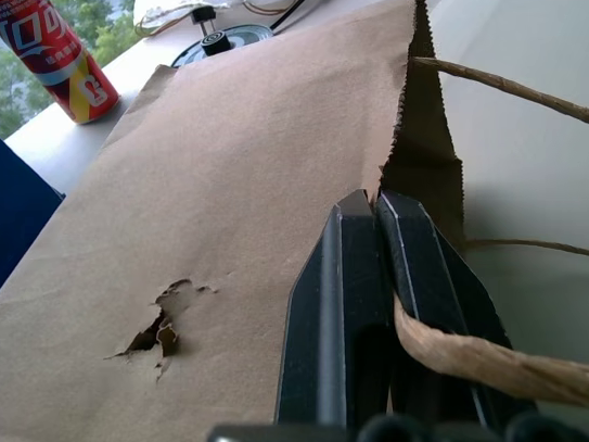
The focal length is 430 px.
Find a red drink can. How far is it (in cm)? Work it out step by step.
Pixel: (51, 45)
Edges: (24, 65), (71, 29)
Apparent size = √((71 − 24)² + (65 − 29)²) = 59 px
Actual size ≈ 5.7 cm
Depth = focal length × actual size ÷ apparent size = 430 × 5.7 ÷ 59 = 41.5 cm
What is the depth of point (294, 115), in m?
0.152
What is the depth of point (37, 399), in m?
0.121
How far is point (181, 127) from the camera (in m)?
0.189
